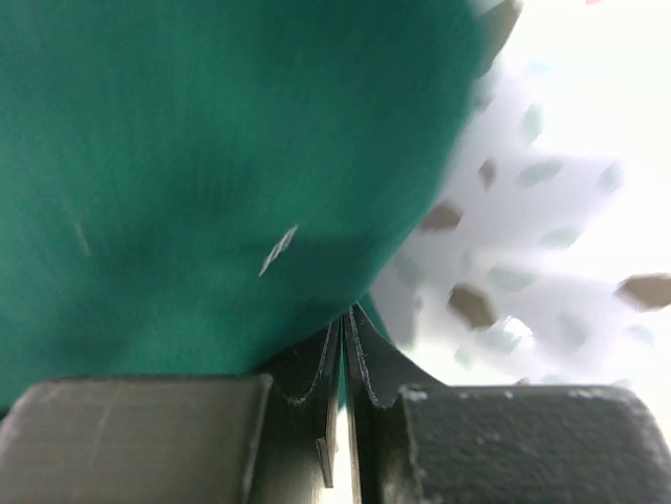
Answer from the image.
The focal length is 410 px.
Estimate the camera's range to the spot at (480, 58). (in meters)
About 0.145 meters
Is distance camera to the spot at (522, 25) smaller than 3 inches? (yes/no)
No
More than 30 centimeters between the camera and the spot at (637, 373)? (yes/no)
No
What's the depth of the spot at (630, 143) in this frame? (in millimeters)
About 121 millimeters
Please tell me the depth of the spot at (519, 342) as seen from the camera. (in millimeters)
About 154 millimeters
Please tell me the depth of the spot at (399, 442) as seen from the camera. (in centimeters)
About 3.1 centimeters
